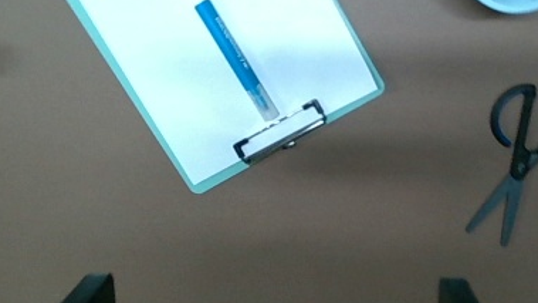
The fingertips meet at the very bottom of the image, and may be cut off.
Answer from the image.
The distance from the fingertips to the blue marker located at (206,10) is 37.9 centimeters.
